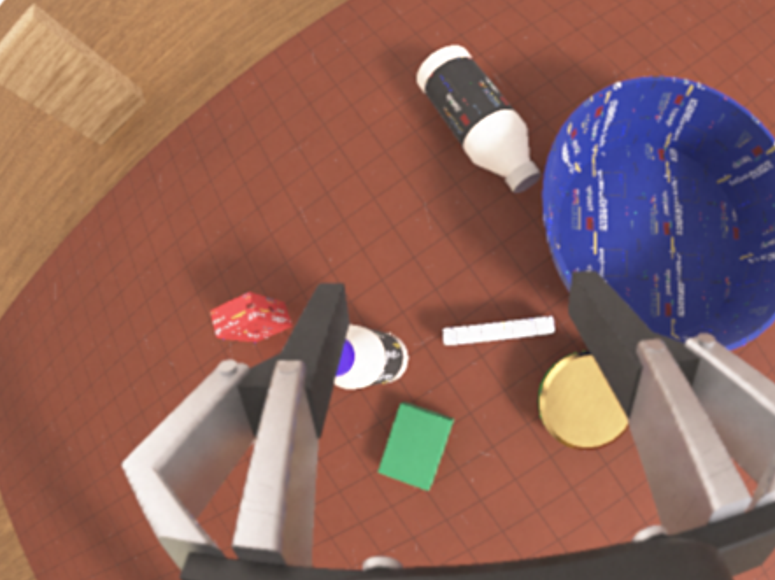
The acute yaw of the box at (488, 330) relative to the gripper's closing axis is 3 degrees.
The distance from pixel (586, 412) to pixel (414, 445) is 15 cm.
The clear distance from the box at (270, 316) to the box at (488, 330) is 16 cm.
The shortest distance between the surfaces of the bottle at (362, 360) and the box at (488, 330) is 4 cm.
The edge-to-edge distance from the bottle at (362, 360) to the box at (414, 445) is 2 cm.
